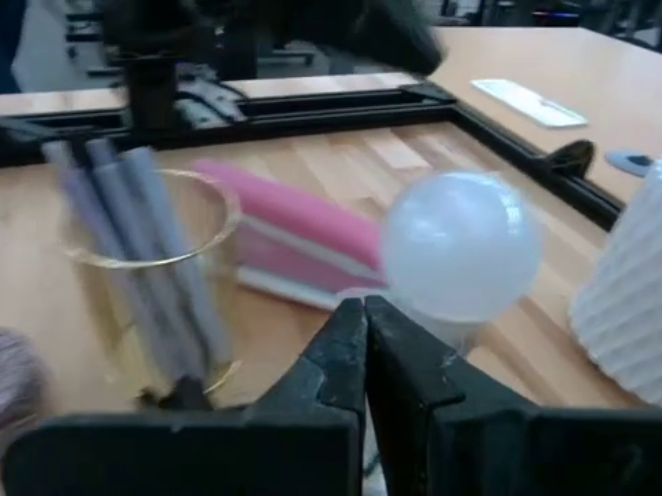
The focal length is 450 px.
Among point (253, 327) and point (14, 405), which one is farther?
point (253, 327)

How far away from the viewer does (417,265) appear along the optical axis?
6.76 inches

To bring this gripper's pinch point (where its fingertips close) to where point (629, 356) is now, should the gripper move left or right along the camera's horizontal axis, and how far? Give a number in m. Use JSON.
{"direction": "right", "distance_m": 0.163}

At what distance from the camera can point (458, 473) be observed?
52mm

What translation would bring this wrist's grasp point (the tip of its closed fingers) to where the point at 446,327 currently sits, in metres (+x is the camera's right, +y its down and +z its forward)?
(0.036, 0.014, 0.069)

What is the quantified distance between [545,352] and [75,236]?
0.281 metres

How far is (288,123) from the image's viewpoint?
19.31 inches

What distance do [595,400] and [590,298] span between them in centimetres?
6.2

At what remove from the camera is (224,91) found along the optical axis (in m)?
0.521

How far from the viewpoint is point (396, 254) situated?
0.581 ft

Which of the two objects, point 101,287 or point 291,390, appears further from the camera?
point 101,287

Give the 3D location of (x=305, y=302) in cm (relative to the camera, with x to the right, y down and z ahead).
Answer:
(-1.7, 3.6, 29.5)

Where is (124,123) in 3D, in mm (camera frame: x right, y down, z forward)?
(-212, -128, 453)

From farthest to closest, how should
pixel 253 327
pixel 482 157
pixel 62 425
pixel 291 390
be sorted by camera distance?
1. pixel 482 157
2. pixel 253 327
3. pixel 291 390
4. pixel 62 425

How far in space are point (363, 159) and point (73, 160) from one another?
0.322 meters

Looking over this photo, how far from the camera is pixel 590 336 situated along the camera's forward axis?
280 millimetres

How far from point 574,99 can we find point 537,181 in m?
0.342

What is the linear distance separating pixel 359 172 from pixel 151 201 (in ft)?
0.870

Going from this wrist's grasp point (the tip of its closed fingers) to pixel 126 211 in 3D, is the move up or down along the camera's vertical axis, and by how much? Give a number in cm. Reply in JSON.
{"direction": "up", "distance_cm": 3.5}

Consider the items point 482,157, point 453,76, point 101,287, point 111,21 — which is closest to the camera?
point 101,287

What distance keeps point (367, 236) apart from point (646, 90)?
2.604ft

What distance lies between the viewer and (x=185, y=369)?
0.763 ft

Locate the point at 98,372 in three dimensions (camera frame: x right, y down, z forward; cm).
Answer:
(-13.1, 7.0, 24.9)

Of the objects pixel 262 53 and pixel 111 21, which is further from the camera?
pixel 262 53

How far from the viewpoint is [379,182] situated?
0.442 metres

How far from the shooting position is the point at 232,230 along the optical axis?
0.684 ft

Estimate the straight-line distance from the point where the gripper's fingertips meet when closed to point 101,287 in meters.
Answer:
0.133
